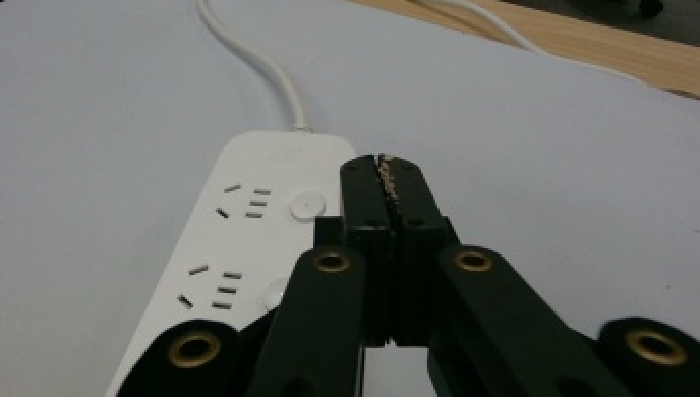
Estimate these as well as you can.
**Question:** Is the spot at (45, 9) nearer to the point the photo was taken from than the spot at (310, 137)? Answer yes or no.
**Answer:** no

**Question:** Is the spot at (285, 218) nearer to the point the photo was taken from than the spot at (375, 184)? Answer yes or no.
**Answer:** no

**Question:** Is the spot at (239, 286) nearer to the point the photo was taken from than the spot at (544, 292)? Answer yes or no.
**Answer:** yes

**Question:** From the camera, how far is the spot at (200, 180)? Report lengths in cm. Just the number.
**Answer:** 25.0

**Question:** How much is the distance from the spot at (375, 184) to the spot at (310, 137)? Report lengths in cm. Just the number.
**Answer:** 12.9

